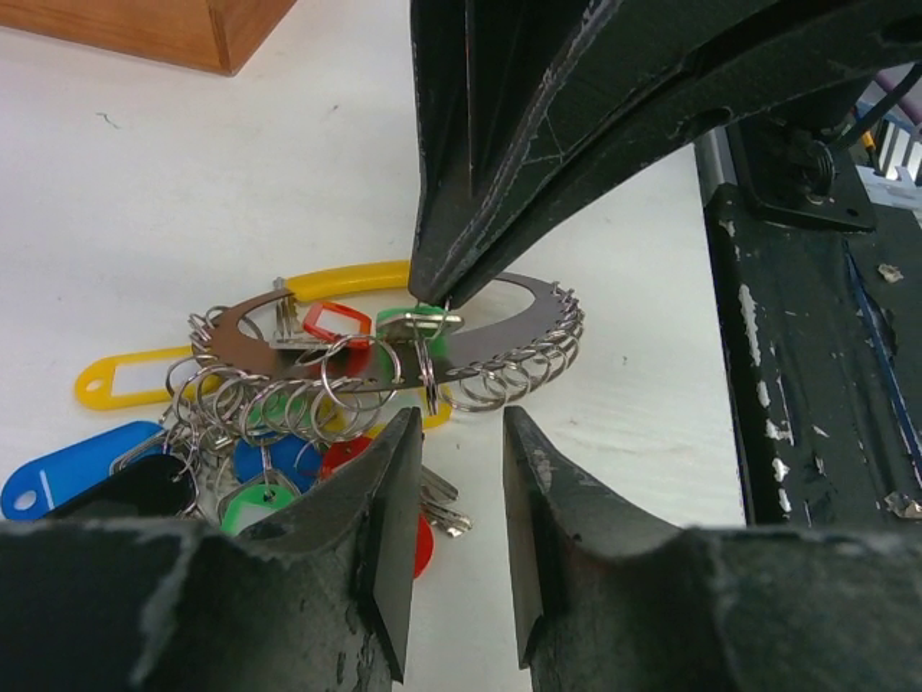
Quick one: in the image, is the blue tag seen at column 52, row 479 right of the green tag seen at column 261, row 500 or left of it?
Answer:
left
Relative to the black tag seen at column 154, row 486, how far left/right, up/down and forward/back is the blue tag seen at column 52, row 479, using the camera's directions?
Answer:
3.3 centimeters left, 0.2 centimeters up, 0.2 centimeters forward
